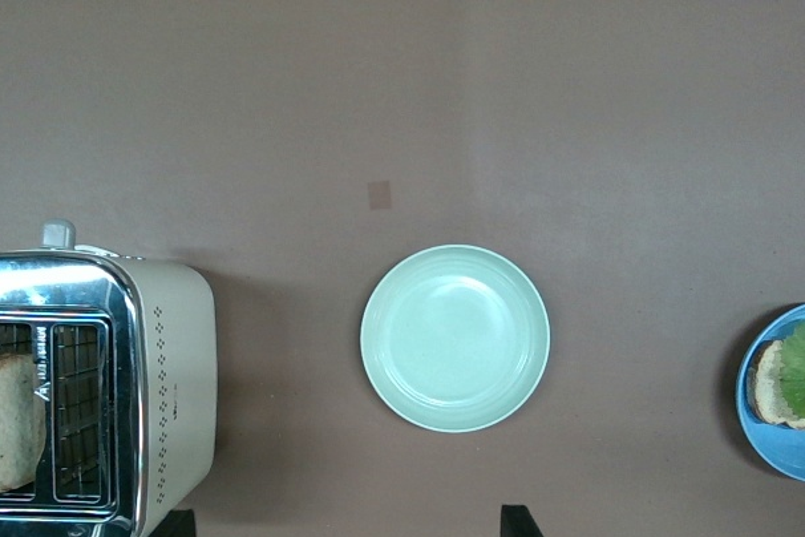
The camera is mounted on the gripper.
With the toaster located at <116, 328> held fixed, is a leftward move what the gripper needs to line up with it?
A) No
B) Yes
-> B
The camera is staying still. Which way should the top bread slice located at <0, 431> move so it's centred from side to side in the photo?
A) left
B) right
-> B
The top bread slice located at <0, 431> won't move. To reach it, does the toaster located at <116, 328> go up or down in the image?
A) down
B) up
-> A
